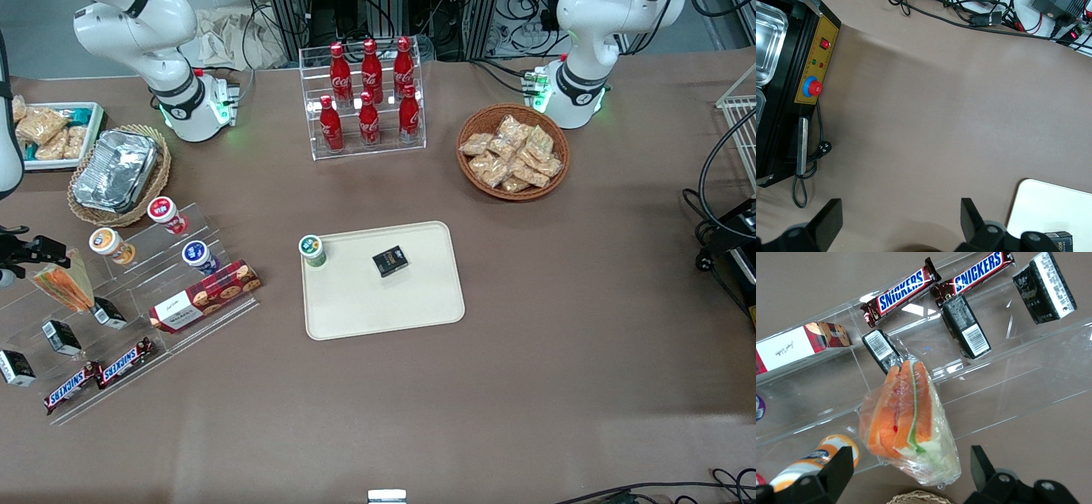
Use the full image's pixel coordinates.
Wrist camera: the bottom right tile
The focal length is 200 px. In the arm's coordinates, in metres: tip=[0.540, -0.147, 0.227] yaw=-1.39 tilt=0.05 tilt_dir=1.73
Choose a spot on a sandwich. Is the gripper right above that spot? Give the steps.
Sandwich: at (906, 420)
Spot straight below the gripper: (913, 447)
Offset right in the picture: about -0.005 m
Offset up in the picture: about 0.025 m
Picture right, in the arm's axes = (cos(yaw), sin(yaw)) = (cos(-1.39), sin(-1.39)) = (0.180, -0.984)
Picture up, in the arm's axes = (-sin(yaw), cos(yaw)) = (0.984, 0.180)
Move = offset right * picture right + offset up * picture up = -0.005 * (0.180, -0.984) + 0.025 * (0.984, 0.180) = (0.024, 0.009) m
New position = tip + move = (0.540, -0.147) + (0.024, 0.009) = (0.564, -0.138) m
Distance to move = sqrt(0.024^2 + 0.009^2) = 0.026 m
Lined up (within 0.02 m)? 0.026 >= 0.02, so no
